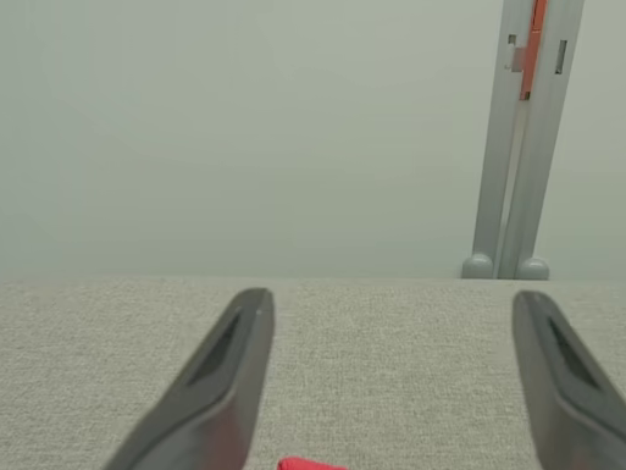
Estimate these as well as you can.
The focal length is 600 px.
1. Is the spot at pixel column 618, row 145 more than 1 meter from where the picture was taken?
no
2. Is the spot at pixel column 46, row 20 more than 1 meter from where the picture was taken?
no
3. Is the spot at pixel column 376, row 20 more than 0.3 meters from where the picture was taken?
yes
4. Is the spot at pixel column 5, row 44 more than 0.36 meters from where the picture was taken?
yes
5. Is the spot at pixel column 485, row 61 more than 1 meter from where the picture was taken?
no
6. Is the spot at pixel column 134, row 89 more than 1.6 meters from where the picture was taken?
no
